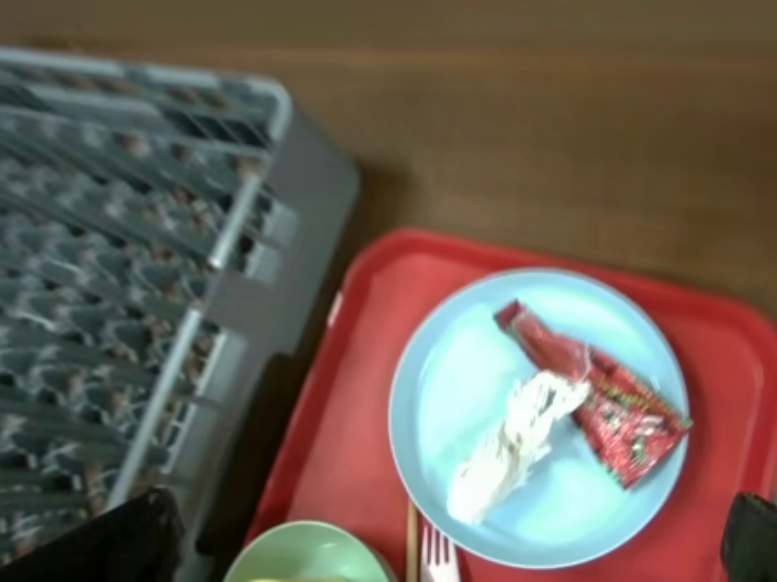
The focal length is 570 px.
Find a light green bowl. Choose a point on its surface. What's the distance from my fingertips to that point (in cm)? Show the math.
Where the fingertips would meet: at (450, 518), depth: about 9.5 cm
Light green bowl: at (305, 549), depth: about 36.1 cm
Ahead = object depth - fingertip depth = 36.1 - 9.5 = 26.6 cm
Right of the fingertips: about -9.4 cm
Down from the fingertips: about 11.8 cm
Straight-line distance = sqrt(ahead^2 + right^2 + down^2) = sqrt(26.6^2 + (-9.4)^2 + 11.8^2) = 30.6 cm
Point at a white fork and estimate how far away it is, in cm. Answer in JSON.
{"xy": [440, 553], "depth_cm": 35.3}
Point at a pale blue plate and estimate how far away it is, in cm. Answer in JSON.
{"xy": [571, 515], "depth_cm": 34.1}
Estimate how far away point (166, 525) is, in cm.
9.0
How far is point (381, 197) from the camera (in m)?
0.451
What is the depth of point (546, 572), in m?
0.342
